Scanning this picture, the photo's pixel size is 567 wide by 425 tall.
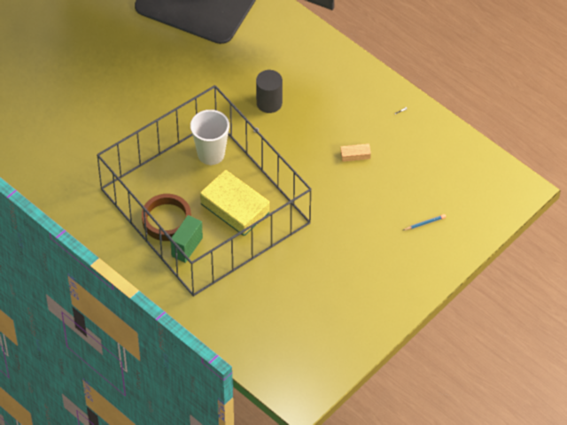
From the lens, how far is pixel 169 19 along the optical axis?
4.502 meters

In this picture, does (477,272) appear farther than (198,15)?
No

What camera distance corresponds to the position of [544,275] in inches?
196.08

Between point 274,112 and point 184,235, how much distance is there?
1.232 ft

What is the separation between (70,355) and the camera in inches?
155.80

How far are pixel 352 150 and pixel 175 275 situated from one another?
43.8 centimetres

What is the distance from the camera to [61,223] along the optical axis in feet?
13.877

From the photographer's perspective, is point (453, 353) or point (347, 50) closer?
point (347, 50)

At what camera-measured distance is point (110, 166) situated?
4.306 m

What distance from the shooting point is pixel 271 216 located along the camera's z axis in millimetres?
4112

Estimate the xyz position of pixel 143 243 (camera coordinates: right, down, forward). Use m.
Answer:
(-0.265, 0.060, 4.204)

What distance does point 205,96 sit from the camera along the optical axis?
14.443ft

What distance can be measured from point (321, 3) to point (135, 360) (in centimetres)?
96.6

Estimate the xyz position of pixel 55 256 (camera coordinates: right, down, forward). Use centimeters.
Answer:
(-38.0, 7.3, 369.0)

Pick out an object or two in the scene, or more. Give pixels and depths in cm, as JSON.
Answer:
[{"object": "box", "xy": [187, 237], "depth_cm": 414.1}]

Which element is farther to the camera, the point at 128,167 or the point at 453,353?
the point at 453,353

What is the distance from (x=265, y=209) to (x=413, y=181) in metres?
0.300

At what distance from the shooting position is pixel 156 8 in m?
4.517
